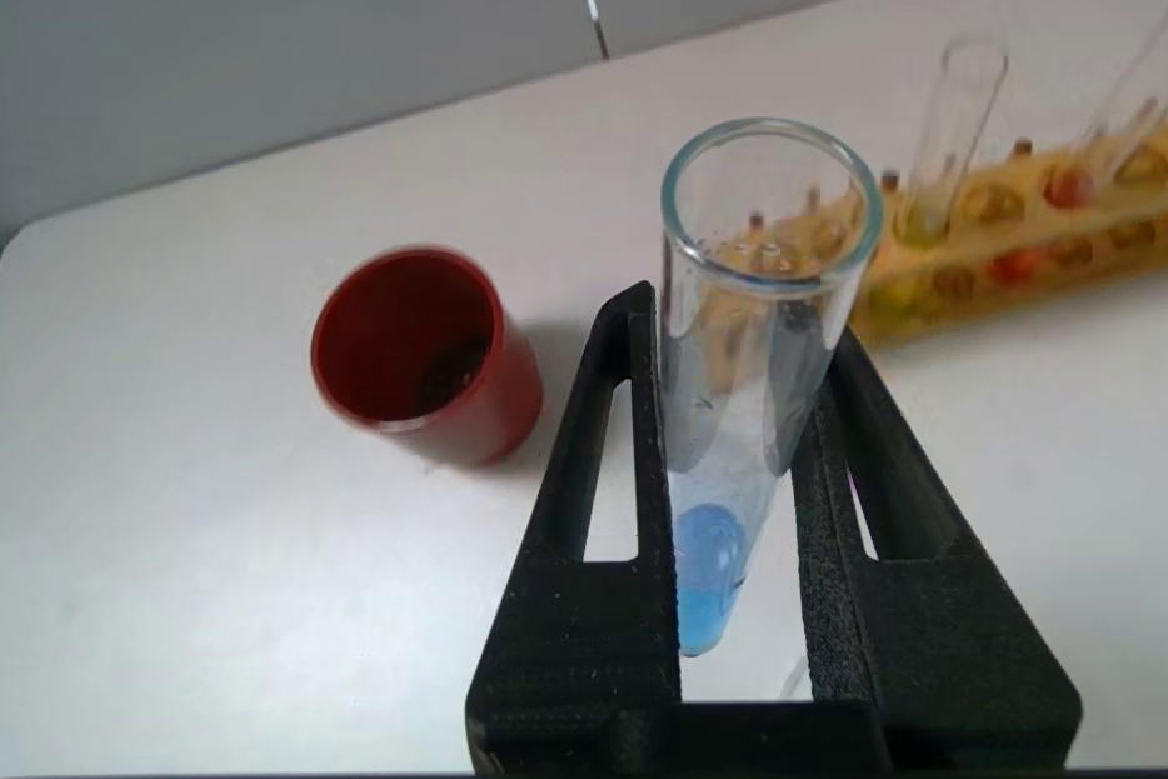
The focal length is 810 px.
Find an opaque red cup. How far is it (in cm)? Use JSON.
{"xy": [424, 366], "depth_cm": 41.0}
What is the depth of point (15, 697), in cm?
38.8
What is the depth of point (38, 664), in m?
0.39
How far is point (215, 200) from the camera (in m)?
0.49
